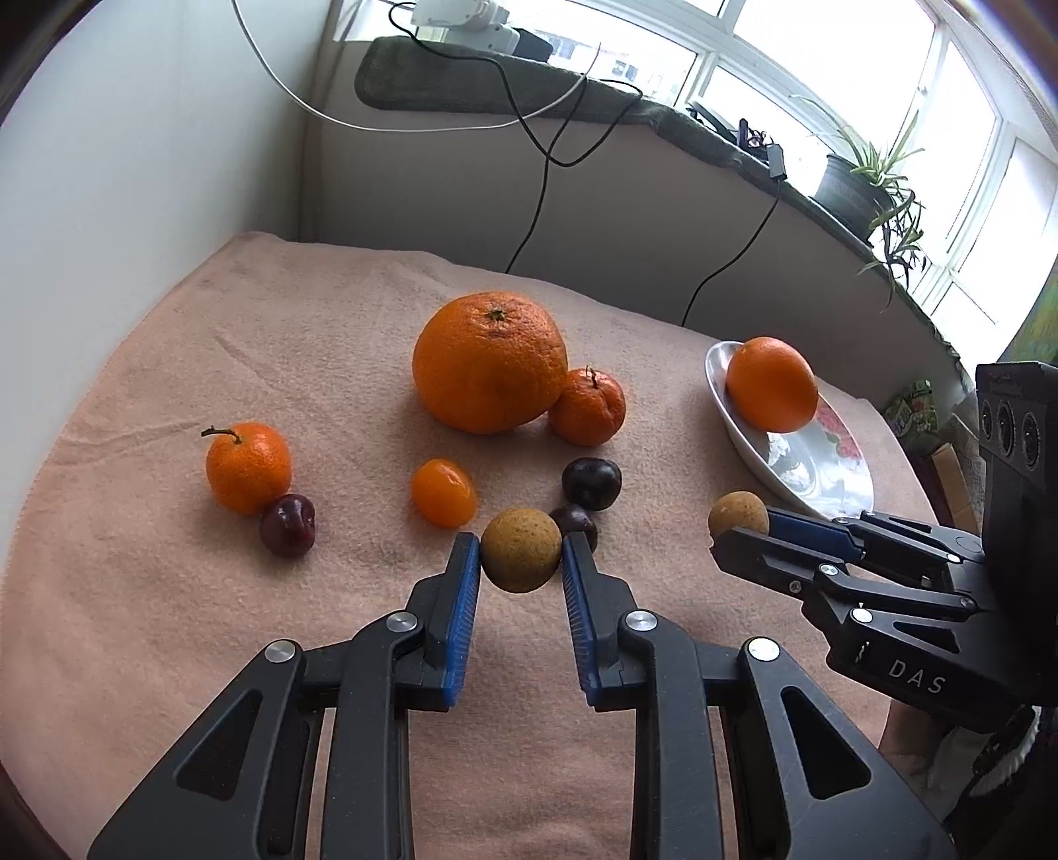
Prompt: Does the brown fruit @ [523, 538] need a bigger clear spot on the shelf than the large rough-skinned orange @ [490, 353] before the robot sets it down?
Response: no

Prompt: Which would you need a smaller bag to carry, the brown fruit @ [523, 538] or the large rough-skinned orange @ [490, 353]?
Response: the brown fruit

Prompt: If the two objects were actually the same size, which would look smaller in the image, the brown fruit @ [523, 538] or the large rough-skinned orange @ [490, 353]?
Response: the large rough-skinned orange

